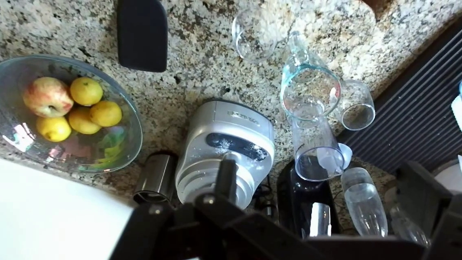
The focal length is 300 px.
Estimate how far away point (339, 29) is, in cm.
60.6
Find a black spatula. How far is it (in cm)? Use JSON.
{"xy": [141, 14], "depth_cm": 56.0}
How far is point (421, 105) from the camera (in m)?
0.71
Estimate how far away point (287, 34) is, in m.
0.61
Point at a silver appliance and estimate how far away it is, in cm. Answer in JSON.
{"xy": [230, 131], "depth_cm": 61.2}
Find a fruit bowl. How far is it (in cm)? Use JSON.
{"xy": [98, 153], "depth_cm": 66.2}
